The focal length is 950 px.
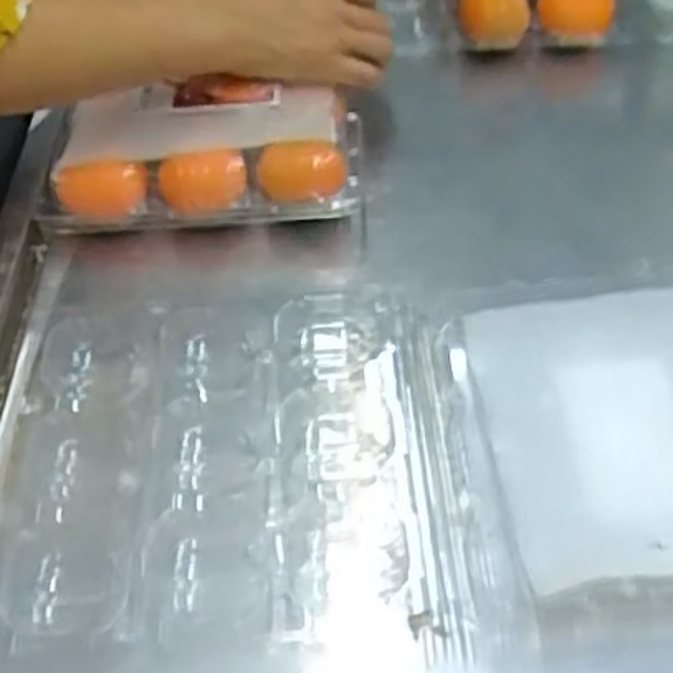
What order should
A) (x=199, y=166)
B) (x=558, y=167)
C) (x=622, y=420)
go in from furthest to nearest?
(x=558, y=167) → (x=199, y=166) → (x=622, y=420)

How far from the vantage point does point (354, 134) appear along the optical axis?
2.083 ft

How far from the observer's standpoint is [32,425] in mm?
503

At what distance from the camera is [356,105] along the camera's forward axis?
25.45 inches

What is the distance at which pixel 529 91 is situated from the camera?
0.706 m

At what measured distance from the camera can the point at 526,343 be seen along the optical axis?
53.3 centimetres

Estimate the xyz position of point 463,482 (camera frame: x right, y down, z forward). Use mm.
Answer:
(64, 73, 482)

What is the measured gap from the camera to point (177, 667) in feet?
1.438

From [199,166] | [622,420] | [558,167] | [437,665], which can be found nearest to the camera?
[437,665]

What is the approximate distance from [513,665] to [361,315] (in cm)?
21.0

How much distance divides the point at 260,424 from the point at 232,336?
7.0cm

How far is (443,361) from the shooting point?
1.749 feet

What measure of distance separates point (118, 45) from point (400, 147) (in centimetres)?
20.1

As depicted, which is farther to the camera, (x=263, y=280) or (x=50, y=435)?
(x=263, y=280)

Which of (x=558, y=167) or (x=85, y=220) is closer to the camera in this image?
(x=85, y=220)

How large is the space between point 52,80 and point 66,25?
3.7 centimetres

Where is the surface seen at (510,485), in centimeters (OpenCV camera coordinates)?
(8.7, 7.4, 47.8)

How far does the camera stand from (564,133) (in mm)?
690

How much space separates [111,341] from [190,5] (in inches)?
8.61

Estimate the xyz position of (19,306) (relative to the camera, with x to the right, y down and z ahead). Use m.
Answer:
(-0.192, -0.018, 0.575)

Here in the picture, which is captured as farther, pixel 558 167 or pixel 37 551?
pixel 558 167

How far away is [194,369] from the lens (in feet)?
1.805

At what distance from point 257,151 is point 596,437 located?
0.907 ft
